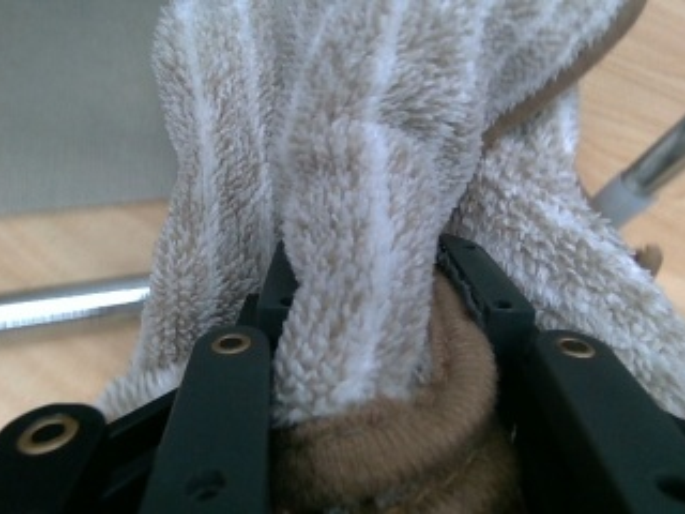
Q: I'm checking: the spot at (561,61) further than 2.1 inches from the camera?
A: Yes.
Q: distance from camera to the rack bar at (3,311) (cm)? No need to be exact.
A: Close to 10 centimeters.
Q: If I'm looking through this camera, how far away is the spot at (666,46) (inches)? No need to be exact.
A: It's roughly 8 inches from the lens.
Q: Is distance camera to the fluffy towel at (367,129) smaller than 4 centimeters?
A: No.
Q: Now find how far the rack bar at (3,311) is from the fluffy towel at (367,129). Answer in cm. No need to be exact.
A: ~9 centimeters
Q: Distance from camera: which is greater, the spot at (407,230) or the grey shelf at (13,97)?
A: The grey shelf at (13,97), by depth.
